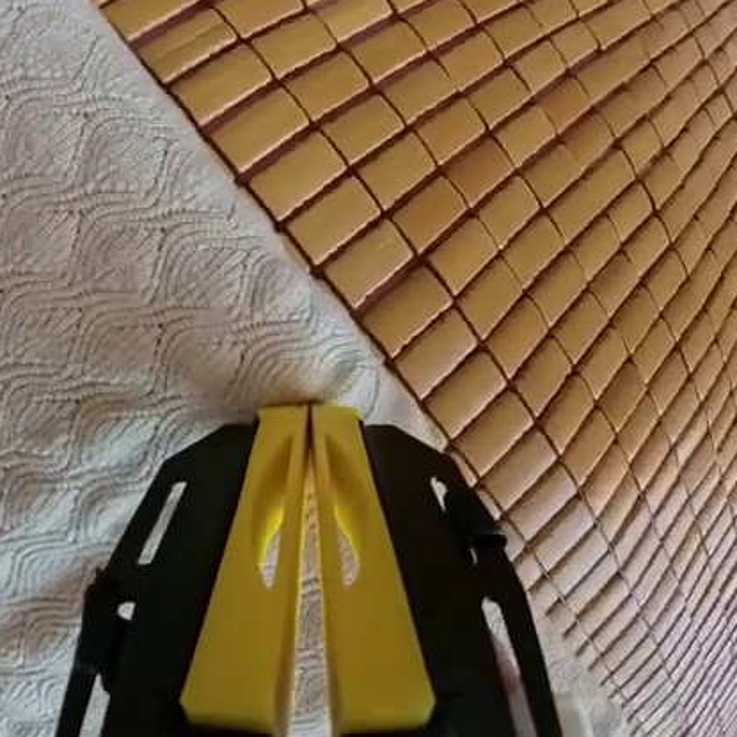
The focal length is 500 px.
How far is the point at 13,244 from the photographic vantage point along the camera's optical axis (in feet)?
0.524

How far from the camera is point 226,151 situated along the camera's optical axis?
20.0 cm

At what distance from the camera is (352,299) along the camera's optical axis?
0.224 m

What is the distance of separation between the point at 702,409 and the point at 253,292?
1.086 feet

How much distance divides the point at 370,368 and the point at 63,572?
0.157 m

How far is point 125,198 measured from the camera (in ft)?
0.577

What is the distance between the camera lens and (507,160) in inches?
10.15

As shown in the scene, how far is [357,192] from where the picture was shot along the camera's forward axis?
225mm

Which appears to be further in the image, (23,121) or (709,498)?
(709,498)

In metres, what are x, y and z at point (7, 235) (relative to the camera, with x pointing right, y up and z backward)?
(-0.138, 0.055, -0.159)

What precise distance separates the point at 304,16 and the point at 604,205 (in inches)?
7.93

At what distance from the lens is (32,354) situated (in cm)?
16.4

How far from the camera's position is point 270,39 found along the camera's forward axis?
207 mm

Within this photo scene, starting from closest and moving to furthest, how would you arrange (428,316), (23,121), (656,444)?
(23,121), (428,316), (656,444)

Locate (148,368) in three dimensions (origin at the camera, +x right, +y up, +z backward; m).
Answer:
(-0.085, 0.001, -0.182)

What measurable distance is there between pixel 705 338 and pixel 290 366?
0.308 metres

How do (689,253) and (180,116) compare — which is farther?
(689,253)

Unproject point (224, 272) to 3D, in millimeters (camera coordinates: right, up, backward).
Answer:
(-57, 39, -192)

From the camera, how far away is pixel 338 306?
211 mm

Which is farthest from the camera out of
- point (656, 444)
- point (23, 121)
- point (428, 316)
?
point (656, 444)

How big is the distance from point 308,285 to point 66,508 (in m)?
0.135

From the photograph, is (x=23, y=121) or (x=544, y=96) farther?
(x=544, y=96)

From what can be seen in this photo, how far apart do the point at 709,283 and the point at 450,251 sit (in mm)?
234
